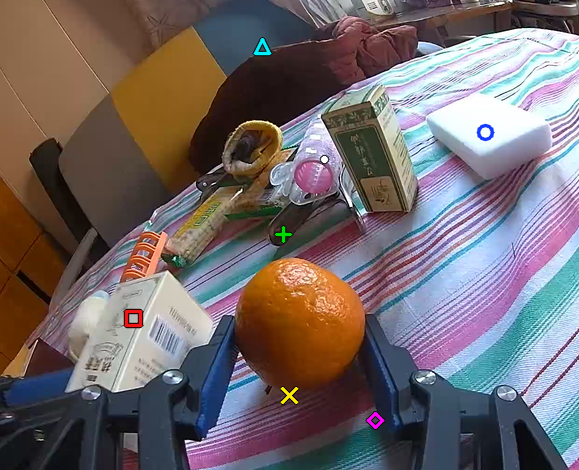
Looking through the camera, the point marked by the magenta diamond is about 0.088 meters away.
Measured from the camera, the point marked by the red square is 0.123 meters away.
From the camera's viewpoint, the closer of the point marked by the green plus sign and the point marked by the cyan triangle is the point marked by the green plus sign.
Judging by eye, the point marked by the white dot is 0.170 meters from the camera.
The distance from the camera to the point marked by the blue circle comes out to 0.136 meters.
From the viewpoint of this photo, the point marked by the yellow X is 0.114 meters away.
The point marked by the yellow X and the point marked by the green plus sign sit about 0.112 meters from each other.
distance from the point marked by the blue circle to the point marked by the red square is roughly 0.221 meters
